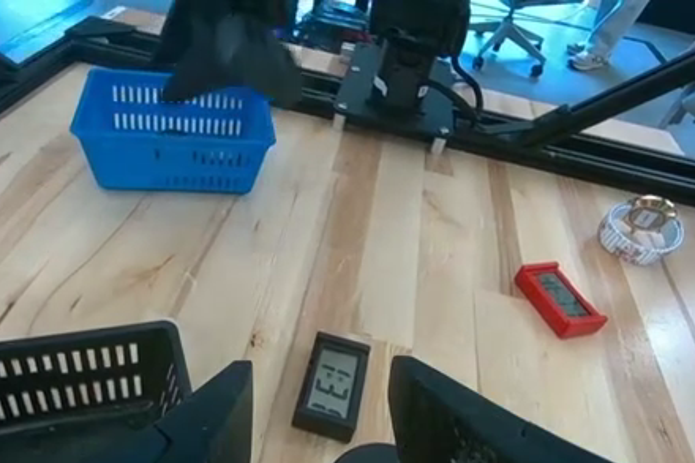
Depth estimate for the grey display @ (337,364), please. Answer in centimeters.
The distance between the lens and the grey display @ (337,364) is 31.1 cm.
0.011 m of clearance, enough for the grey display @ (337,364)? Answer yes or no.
no
